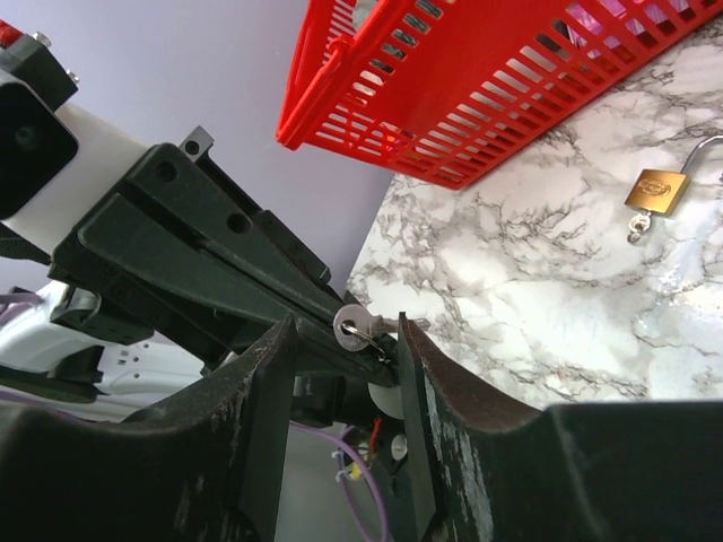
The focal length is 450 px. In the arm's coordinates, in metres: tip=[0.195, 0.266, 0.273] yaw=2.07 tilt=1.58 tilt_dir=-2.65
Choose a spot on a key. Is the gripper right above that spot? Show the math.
Key: pixel (357, 328)
Where the gripper would land: (380, 343)
Error right in the image ≈ -0.003 m
Error up in the image ≈ 0.006 m
Image right, in the arm's axes = (cos(yaw), sin(yaw)) = (cos(2.07), sin(2.07)) = (-0.479, 0.878)
Image up, in the arm's axes = (-sin(yaw), cos(yaw)) = (-0.878, -0.479)
Move = error right × image right + error up × image up = -0.003 × (-0.479, 0.878) + 0.006 × (-0.878, -0.479) = (-0.004, -0.006) m
Target = tip + move = (0.195, 0.266) + (-0.004, -0.006) = (0.191, 0.260) m
Distance to move = √((-0.004)² + (-0.006)²) = 0.007 m
Lined up (within 0.02 m)? 0.007 < 0.02, so yes
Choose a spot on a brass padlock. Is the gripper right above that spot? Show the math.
Brass padlock: pixel (656, 192)
Where the gripper would land: (380, 343)
Error right in the image ≈ 0.052 m
Error up in the image ≈ 0.179 m
Image right, in the arm's axes = (cos(yaw), sin(yaw)) = (cos(2.07), sin(2.07)) = (-0.479, 0.878)
Image up, in the arm's axes = (-sin(yaw), cos(yaw)) = (-0.878, -0.479)
Move = error right × image right + error up × image up = 0.052 × (-0.479, 0.878) + 0.179 × (-0.878, -0.479) = (-0.182, -0.040) m
Target = tip + move = (0.195, 0.266) + (-0.182, -0.040) = (0.013, 0.226) m
Distance to move = √((-0.182)² + (-0.040)²) = 0.186 m
Lined up (within 0.02 m)? 0.186 ≥ 0.02, so no
